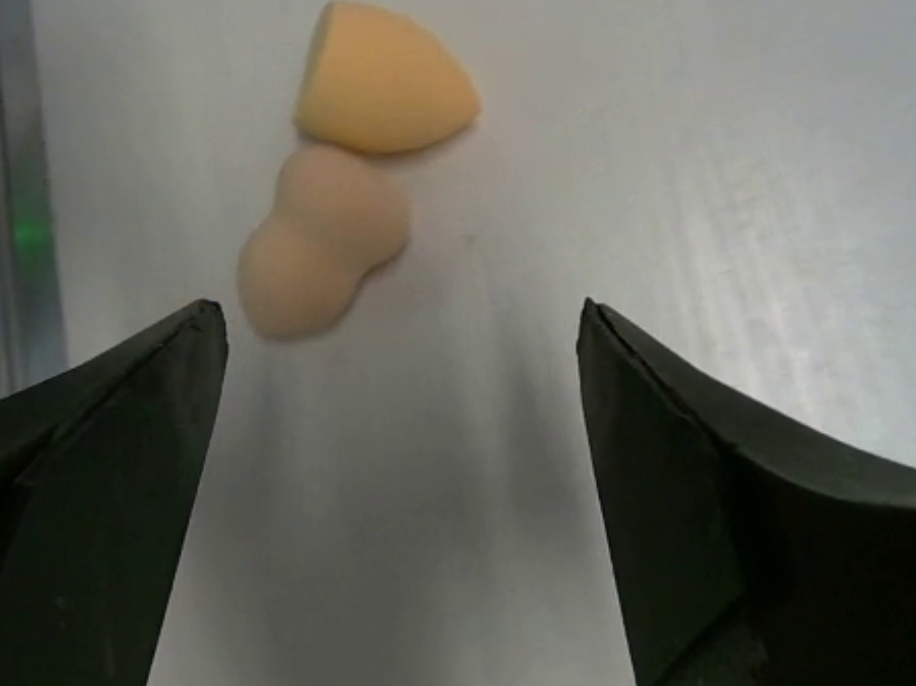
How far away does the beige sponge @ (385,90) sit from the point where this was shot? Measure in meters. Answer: About 0.217 metres from the camera.
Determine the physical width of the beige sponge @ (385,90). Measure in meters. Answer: Maybe 0.050 metres.
